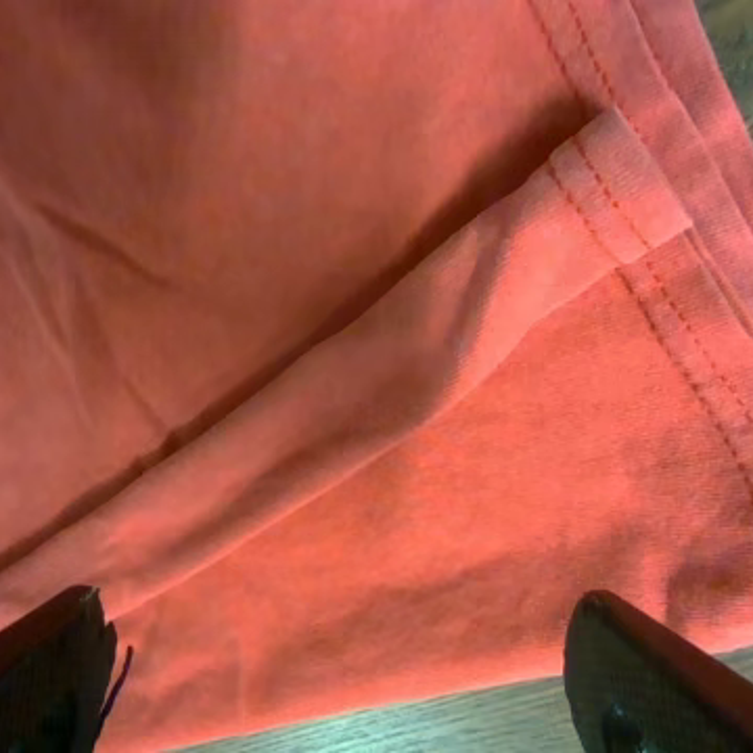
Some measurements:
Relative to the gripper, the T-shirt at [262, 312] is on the left.
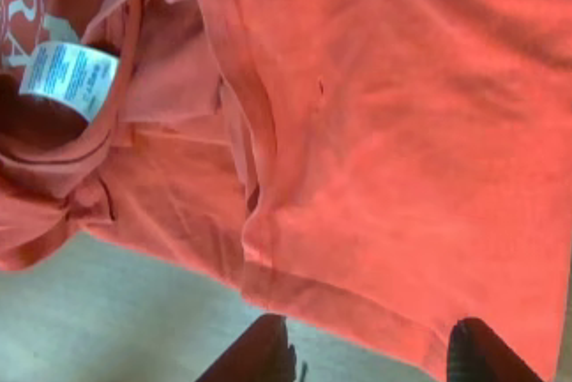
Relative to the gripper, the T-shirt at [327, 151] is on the left.
